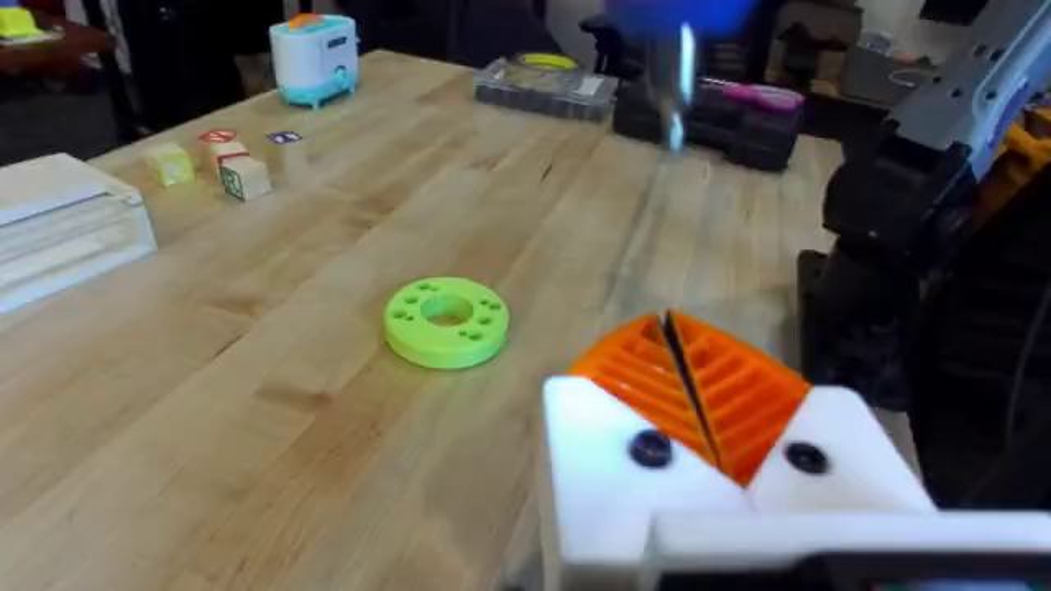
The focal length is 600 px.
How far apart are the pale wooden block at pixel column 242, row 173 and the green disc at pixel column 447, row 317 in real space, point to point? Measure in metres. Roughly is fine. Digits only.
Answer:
0.26
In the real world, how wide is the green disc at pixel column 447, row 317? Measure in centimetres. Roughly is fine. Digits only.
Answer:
9
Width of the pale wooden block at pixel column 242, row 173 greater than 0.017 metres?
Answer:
Yes.
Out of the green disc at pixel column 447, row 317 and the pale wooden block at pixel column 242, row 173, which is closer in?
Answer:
green disc
